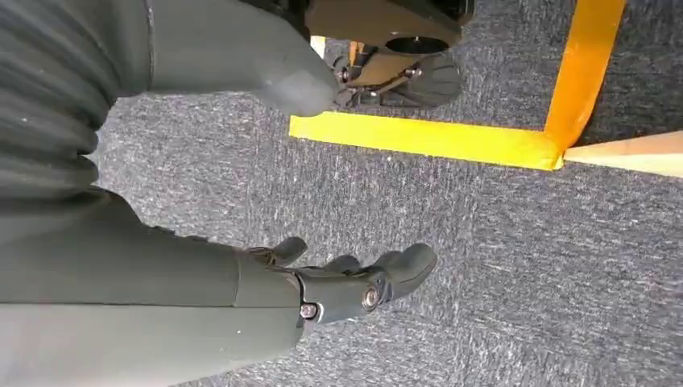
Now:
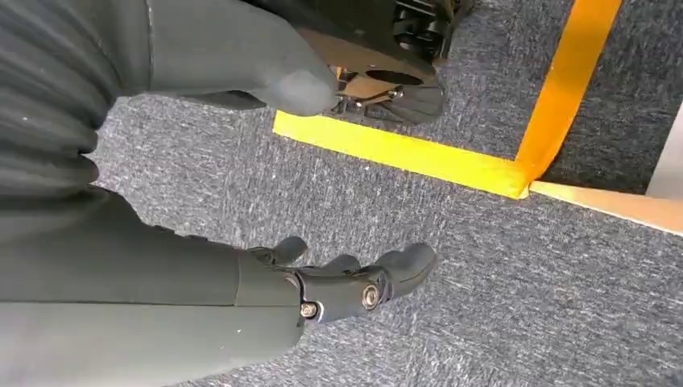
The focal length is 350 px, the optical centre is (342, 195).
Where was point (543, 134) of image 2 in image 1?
[571, 98]
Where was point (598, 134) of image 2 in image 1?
[632, 90]
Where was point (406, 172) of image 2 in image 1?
[430, 157]
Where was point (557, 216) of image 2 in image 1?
[598, 183]
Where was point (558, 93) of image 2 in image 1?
[583, 54]
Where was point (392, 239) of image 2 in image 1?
[423, 228]
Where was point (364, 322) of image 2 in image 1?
[404, 318]
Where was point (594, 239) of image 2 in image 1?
[643, 202]
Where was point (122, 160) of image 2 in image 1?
[145, 183]
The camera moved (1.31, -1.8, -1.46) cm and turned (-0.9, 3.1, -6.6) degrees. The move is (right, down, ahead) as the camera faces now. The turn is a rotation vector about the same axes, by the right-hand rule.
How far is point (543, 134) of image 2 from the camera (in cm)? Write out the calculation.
Match in image 1: (571, 98)
Lens distortion: small
Corrected for the turn = (571, 98) rotated by (0.9, -3.1, 6.6) degrees = (555, 121)
Shift in y = 121 - 134 = -13 px
Pixels from centre = 121 - 195 = -74 px
Depth = (focal length * move down - pixels from centre * move ahead) / shift = (350 * (-1.8) - (-74) * (-1.46)) / (-13) = (-630 - 108.04) / (-13) = -738.04 / (-13) = 56.8 cm
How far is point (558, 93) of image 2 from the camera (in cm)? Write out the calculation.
Match in image 1: (583, 54)
Lens distortion: small
Corrected for the turn = (583, 54) rotated by (0.9, -3.1, 6.6) degrees = (572, 80)
Shift in x = 572 - 558 = 14 px
Pixels from centre = 572 - 342 = 230 px
Depth = (focal length * move right - pixels from centre * move ahead) / shift = (350 * 1.31 - 230 * (-1.46)) / 14 = (458.5 - (-335.8)) / 14 = 794.3 / 14 = 56.7 cm
